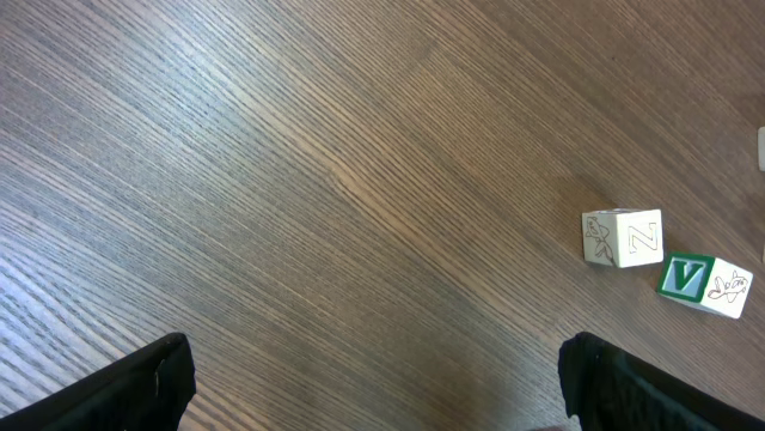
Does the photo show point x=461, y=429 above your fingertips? No.
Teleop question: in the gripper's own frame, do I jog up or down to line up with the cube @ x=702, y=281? It's down in the gripper's frame.
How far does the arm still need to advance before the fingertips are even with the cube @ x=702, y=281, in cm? 11.5cm.
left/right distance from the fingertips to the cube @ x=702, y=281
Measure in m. Probably 0.187m right.
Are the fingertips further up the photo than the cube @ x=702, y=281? No.
